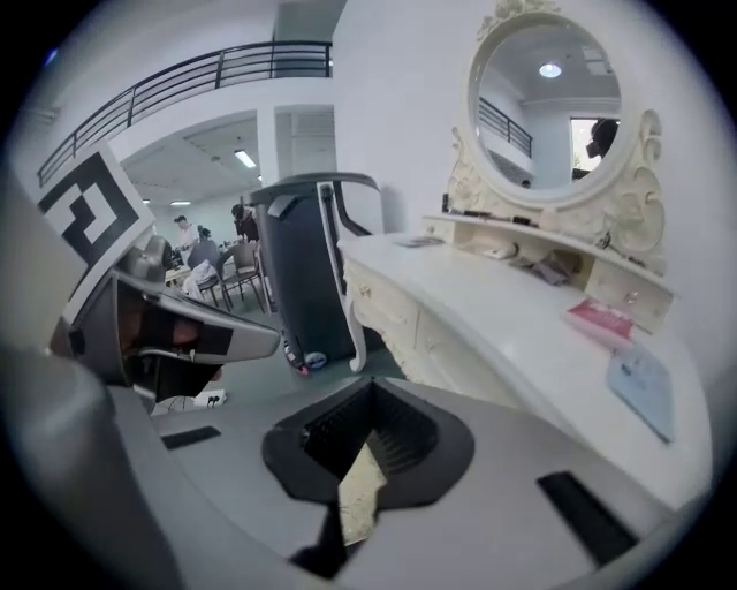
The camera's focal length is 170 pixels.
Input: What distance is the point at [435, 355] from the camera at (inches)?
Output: 10.7 in
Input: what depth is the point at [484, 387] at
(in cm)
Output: 17.5 cm
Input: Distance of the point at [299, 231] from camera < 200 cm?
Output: yes
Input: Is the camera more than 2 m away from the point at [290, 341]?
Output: no
